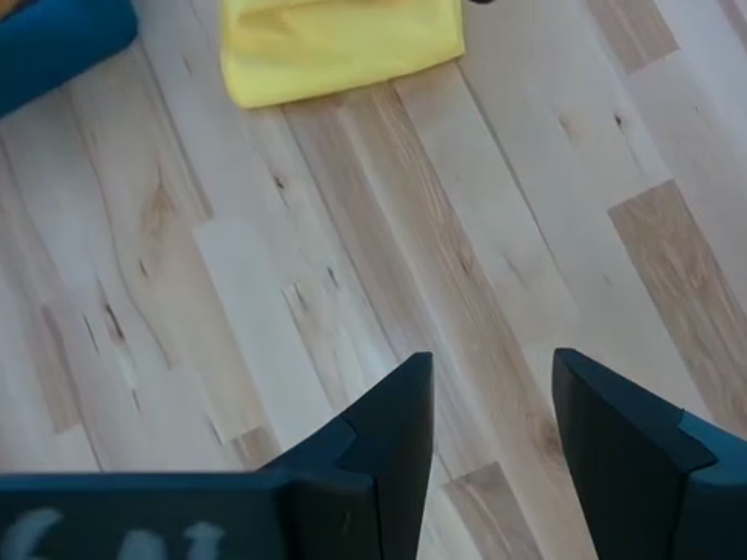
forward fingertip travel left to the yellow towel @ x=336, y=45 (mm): 268
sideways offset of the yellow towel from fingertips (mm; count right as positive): -82
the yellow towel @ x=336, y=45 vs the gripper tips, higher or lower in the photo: higher
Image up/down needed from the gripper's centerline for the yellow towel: up
